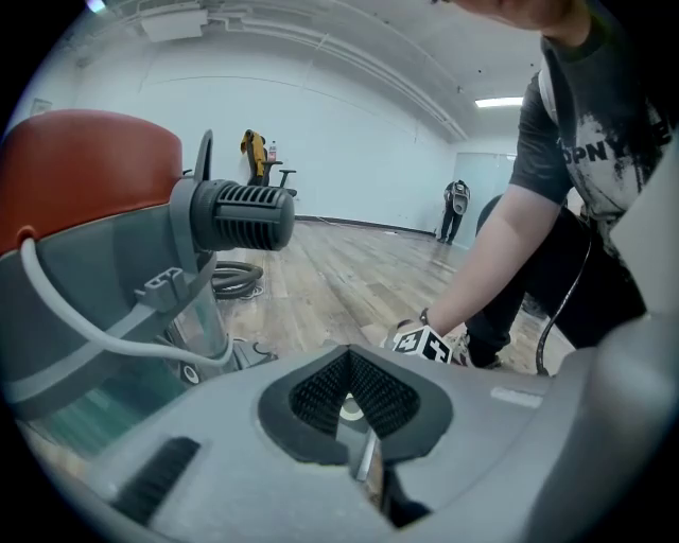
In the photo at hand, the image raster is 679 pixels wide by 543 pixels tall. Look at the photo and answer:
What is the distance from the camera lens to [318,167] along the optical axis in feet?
7.647

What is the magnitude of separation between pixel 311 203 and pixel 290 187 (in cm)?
43.9

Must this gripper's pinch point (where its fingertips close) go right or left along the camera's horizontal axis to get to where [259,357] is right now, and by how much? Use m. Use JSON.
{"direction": "left", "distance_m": 0.182}

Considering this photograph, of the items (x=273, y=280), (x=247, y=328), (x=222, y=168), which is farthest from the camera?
(x=222, y=168)

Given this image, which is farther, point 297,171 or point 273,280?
point 297,171

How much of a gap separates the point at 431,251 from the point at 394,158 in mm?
2156

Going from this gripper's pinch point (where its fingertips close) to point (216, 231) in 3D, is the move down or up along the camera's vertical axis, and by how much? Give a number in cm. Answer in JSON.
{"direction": "up", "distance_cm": 8.3}

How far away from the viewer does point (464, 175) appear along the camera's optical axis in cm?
313.1

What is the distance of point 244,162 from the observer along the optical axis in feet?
5.971

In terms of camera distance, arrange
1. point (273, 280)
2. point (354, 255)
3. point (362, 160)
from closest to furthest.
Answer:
1. point (273, 280)
2. point (354, 255)
3. point (362, 160)

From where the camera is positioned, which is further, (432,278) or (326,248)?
(326,248)

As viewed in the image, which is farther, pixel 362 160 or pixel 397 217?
pixel 397 217

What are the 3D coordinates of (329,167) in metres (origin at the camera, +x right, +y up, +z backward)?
(-0.266, 1.697, -2.399)

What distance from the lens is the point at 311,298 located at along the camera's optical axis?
67.6cm

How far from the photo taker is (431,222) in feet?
13.285

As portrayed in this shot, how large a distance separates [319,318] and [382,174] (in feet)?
10.442

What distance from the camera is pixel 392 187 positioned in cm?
307.7

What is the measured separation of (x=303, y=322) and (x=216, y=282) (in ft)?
1.111

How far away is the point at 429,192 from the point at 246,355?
14.857 ft

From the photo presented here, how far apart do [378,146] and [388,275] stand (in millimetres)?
2804

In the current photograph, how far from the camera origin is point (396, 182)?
306.9cm

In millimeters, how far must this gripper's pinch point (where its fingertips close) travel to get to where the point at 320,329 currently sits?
453

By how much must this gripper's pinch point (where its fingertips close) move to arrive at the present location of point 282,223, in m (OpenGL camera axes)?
(-0.055, 0.088, -0.004)

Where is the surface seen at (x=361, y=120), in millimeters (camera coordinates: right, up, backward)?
(278, 2615, -2209)

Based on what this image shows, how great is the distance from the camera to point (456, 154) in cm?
316.2

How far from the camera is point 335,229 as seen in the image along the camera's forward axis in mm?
2231

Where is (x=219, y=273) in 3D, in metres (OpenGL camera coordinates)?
(-0.599, -0.021, -0.645)
